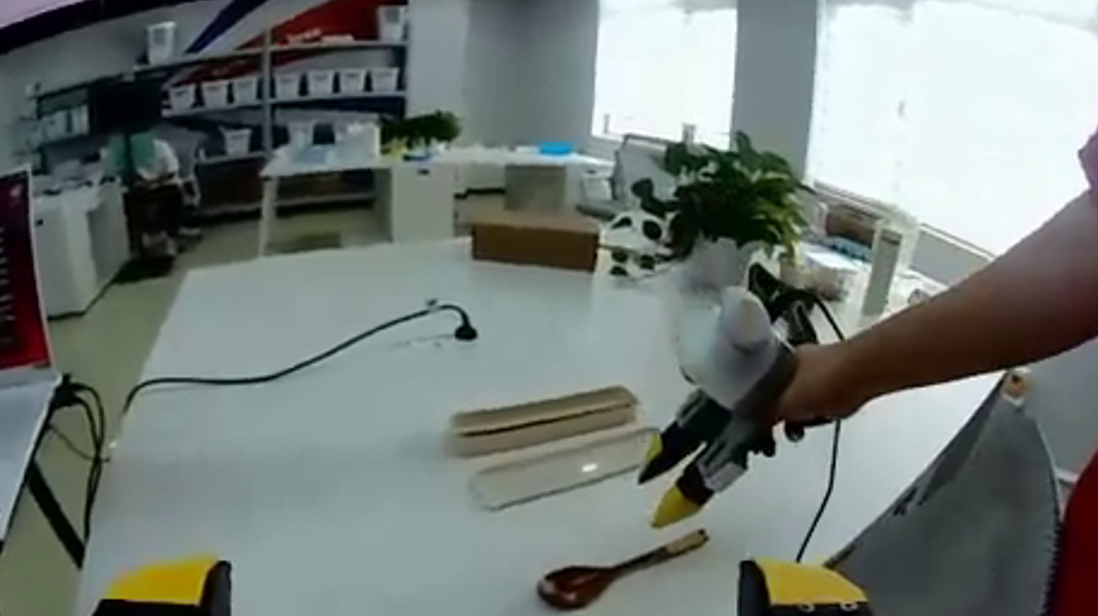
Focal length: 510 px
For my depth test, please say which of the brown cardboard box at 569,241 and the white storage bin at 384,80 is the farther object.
white storage bin
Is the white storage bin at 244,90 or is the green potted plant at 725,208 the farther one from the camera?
white storage bin
